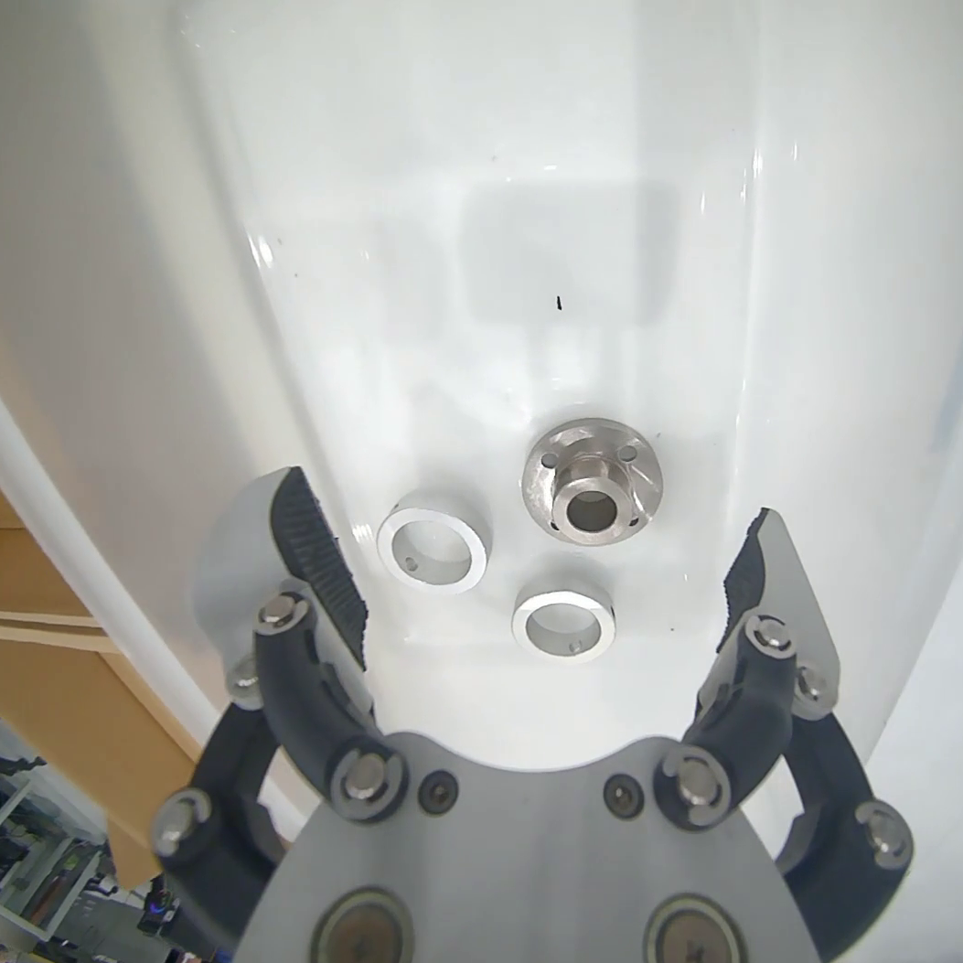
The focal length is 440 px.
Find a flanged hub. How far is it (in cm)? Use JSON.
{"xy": [593, 495], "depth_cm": 16.6}
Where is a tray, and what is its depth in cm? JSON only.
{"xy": [326, 274], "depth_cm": 15.3}
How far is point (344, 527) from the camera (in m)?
0.208
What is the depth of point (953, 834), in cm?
160.3
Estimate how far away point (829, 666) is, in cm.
8.2
